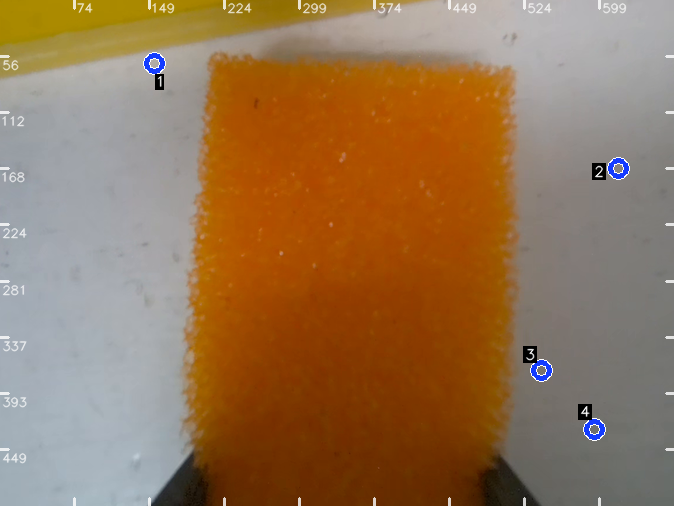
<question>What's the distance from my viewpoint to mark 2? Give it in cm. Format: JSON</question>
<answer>{"value_cm": 10}</answer>
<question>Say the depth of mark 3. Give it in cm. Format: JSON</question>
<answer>{"value_cm": 10}</answer>
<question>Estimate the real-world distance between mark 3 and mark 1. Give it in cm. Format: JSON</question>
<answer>{"value_cm": 13}</answer>
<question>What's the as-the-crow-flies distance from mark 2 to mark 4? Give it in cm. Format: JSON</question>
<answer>{"value_cm": 6}</answer>
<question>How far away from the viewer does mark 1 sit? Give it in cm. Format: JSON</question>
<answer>{"value_cm": 11}</answer>
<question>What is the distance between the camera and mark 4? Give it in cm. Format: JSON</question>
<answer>{"value_cm": 10}</answer>
